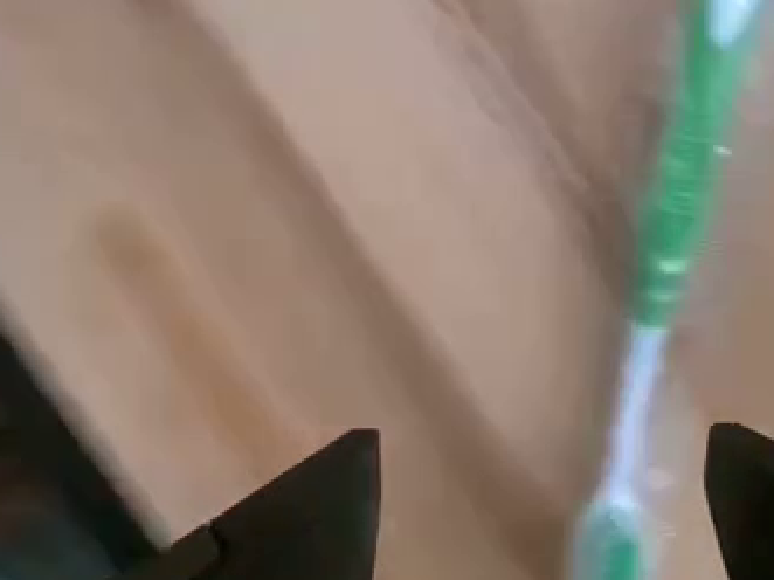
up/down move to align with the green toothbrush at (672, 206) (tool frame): up: 0.03 m
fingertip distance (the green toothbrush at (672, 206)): 0.05 m
